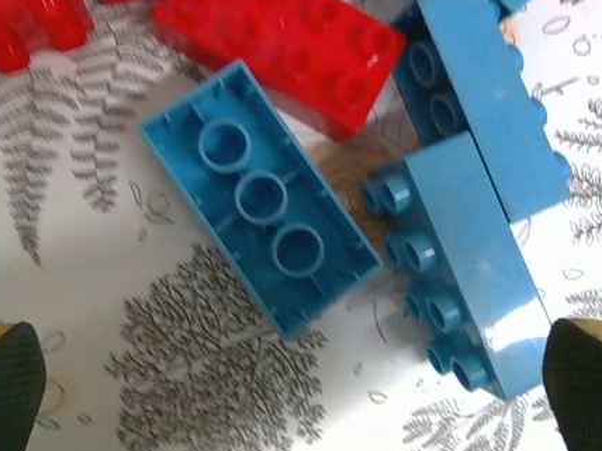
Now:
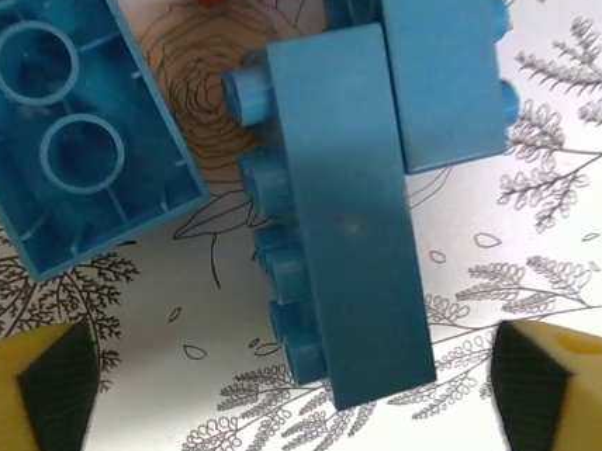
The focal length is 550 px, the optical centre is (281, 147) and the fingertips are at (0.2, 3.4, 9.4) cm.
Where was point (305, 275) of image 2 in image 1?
[462, 306]
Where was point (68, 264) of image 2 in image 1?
[301, 327]
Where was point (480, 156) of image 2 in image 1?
[552, 207]
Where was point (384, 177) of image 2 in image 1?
[497, 228]
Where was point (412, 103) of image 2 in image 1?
[501, 176]
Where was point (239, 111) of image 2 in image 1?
[392, 204]
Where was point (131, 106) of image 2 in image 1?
[317, 215]
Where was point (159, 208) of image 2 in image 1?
[353, 277]
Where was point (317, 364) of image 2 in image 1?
[484, 373]
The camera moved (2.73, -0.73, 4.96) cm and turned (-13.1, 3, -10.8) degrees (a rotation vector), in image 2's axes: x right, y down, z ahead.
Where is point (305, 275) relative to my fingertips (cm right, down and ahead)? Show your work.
Match in image 1: (462, 306)
Lens distortion: small
Without the rotation = (462, 306) rotated by (13.1, -3, 10.8) degrees = (404, 202)
Disparity in x = 404 - 305 = 99 px
Pixels from centre = 404 - 281 = 123 px
Depth = (focal length × move right - pixels from centre × move ahead) / disparity = (550 × 2.73 - 123 × 4.96) / 99 = (1501.5 - 610.08) / 99 = 891.42 / 99 = 9.0 cm
Right of the camera = (x - centre x) × depth / focal length = (305 - 281) × 9.0 / 550 = 0.4 cm
Down from the camera = (y - centre y) × depth / focal length = (275 - 147) × 9.0 / 550 = 2.1 cm
From the fingertips = (right, down, depth) - fingertips = (0.4, 2.1, 9.0) - (0.2, 3.4, 9.4) = (0.2, -1.3, -0.4) cm
Between the fingers? maybe
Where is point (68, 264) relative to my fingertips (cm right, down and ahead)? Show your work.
Match in image 1: (301, 327)
Lens distortion: small
Without the rotation = (301, 327) rotated by (13.1, -3, 10.8) degrees = (251, 194)
Disparity in x = 251 - 68 = 183 px
Pixels from centre = 251 - 281 = -30 px
Depth = (focal length × move right - pixels from centre × move ahead) / disparity = (550 × 2.73 - (-30) × 4.96) / 183 = (1501.5 - (-148.8)) / 183 = 1650.3 / 183 = 9.0 cm
Right of the camera = (x - centre x) × depth / focal length = (68 - 281) × 9.0 / 550 = -3.5 cm
Down from the camera = (y - centre y) × depth / focal length = (264 - 147) × 9.0 / 550 = 1.9 cm
From the fingertips = (right, down, depth) - fingertips = (-3.5, 1.9, 9.0) - (0.2, 3.4, 9.4) = (-3.7, -1.5, -0.4) cm
Between the fingers? maybe
